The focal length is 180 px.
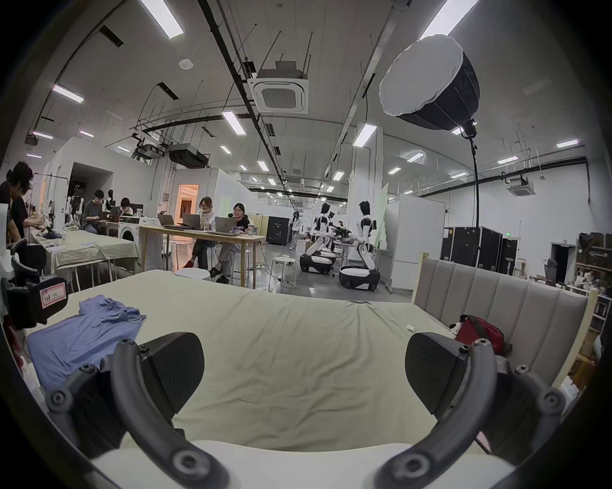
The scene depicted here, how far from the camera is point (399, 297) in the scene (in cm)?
267.4

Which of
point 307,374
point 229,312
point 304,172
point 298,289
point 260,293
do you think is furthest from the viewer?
point 304,172

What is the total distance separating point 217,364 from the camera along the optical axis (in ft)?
1.392

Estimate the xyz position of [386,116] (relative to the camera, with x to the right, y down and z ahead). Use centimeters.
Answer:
(263.4, -423.5, 461.1)

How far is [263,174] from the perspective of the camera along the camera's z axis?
8.493 meters

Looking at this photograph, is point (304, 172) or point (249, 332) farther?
point (304, 172)

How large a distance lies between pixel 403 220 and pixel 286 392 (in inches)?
127.28

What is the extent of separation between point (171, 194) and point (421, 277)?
8779 mm

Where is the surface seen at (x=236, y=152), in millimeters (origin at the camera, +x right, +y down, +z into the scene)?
(-3462, -4591, 7810)

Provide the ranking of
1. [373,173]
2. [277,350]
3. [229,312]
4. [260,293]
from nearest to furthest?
[277,350], [229,312], [260,293], [373,173]

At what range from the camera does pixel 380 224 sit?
3410 mm

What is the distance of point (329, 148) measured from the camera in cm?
736.7

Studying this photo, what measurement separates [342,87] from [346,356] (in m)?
5.763

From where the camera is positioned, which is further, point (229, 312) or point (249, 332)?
point (229, 312)

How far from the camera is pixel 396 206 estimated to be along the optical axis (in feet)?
10.318

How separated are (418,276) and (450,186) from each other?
317.40 inches

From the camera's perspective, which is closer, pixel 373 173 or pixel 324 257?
pixel 324 257

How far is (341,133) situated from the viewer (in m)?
4.973

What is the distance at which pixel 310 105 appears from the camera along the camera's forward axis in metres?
4.794

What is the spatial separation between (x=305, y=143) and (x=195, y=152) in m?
4.623

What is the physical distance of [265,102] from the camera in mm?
2691

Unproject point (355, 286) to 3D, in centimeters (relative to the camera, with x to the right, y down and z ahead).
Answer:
(84.9, 71.5, 296.4)

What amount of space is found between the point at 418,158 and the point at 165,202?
429.29 inches
